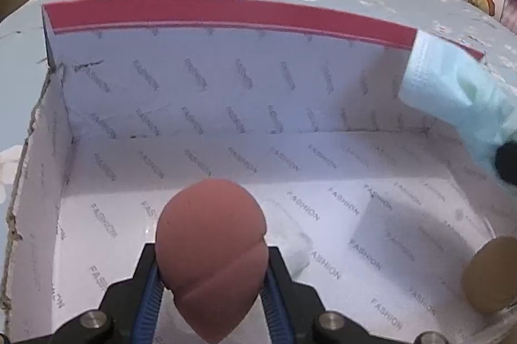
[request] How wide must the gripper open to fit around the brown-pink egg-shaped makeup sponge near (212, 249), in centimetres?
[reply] 3 cm
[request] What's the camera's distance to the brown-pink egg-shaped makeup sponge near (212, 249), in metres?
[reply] 0.10 m
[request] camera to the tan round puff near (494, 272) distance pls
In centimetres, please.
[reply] 13 cm
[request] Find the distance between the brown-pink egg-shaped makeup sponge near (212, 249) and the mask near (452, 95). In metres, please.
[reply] 0.12 m
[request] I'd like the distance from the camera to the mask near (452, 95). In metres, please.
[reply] 0.12 m
